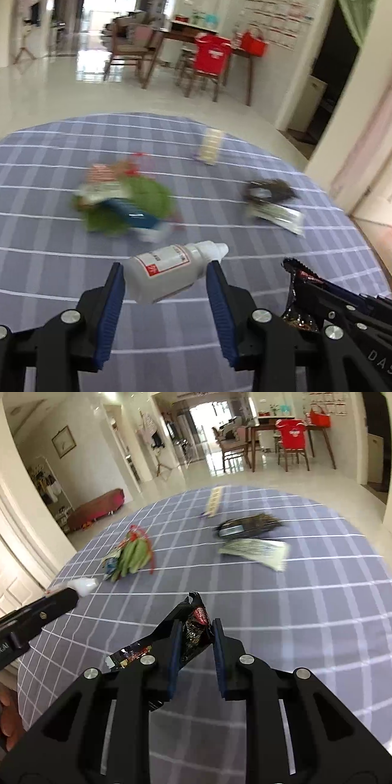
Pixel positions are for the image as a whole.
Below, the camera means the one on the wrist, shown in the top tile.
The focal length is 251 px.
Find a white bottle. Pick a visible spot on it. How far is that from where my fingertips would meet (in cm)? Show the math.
Where the fingertips would meet: pixel (164, 271), depth ≈ 13.1 cm
White bottle: pixel (163, 270), depth ≈ 12.1 cm
Forward = object depth − fingertip depth = 12.1 − 13.1 = -1.0 cm
Right of the fingertips ≈ -0.1 cm
Down from the fingertips ≈ -0.3 cm
Total distance = √(forward² + right² + down²) = √((-1.0)² + (-0.1)² + (-0.3)²) = 1.0 cm
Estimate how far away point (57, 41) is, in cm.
360.2
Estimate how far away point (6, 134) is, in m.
1.496
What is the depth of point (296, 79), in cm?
215.5
